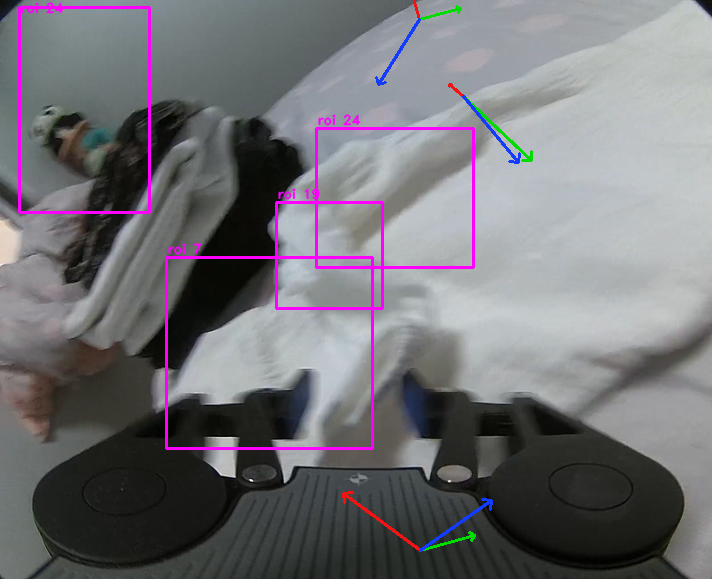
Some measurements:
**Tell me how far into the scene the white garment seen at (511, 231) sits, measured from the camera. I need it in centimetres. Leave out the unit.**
17.7

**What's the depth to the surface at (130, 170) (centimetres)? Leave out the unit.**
21.9

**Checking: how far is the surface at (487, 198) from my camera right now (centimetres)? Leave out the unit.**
19.9

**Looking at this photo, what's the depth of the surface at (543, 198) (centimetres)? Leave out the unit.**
17.5

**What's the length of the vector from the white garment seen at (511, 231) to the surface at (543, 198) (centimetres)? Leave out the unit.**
3.4

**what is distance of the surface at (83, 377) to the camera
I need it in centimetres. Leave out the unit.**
78.5

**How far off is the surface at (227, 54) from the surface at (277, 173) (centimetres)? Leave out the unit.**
149.7

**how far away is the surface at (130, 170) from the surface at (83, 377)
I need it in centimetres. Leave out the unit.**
96.8

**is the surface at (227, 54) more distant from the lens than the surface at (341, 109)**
yes

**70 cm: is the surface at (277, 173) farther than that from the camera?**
no

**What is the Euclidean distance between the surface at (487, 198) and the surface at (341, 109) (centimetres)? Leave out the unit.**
35.4

